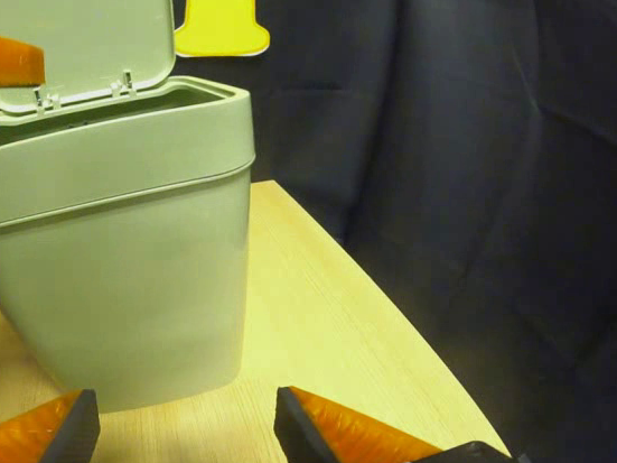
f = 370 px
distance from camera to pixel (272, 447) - 0.26 m
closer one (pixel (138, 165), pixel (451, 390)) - pixel (138, 165)
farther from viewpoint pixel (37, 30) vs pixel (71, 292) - pixel (37, 30)
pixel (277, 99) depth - 0.57 m
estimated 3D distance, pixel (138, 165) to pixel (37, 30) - 0.23 m
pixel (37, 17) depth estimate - 0.19 m
